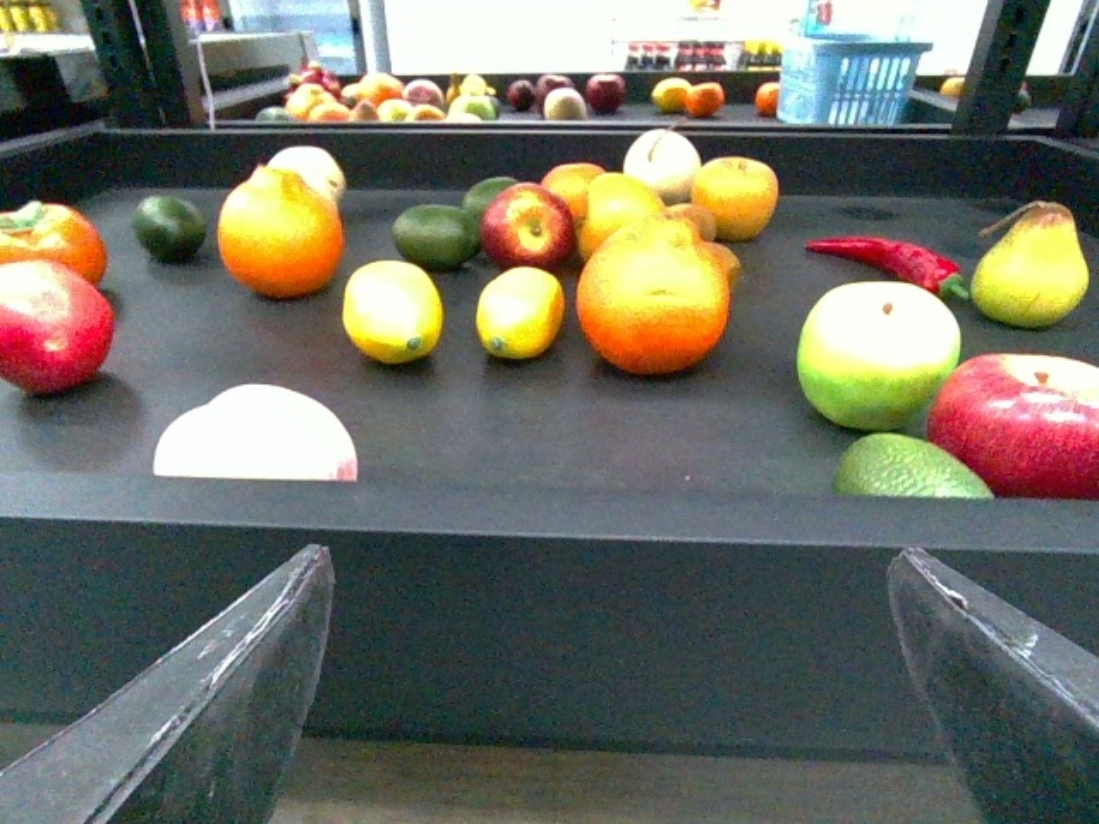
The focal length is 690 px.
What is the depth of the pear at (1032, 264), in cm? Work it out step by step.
Physical size ≈ 9.4 cm
Edge pixels: (1021, 326), (1045, 201)
Apparent size = √((1045 − 1021)² + (326 − 201)²) = 127 px
Depth = focal length × physical size ÷ apparent size = 690 × 9.4 ÷ 127 = 51.1 cm
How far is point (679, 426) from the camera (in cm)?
38.2
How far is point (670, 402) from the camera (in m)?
0.406
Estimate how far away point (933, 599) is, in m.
0.089
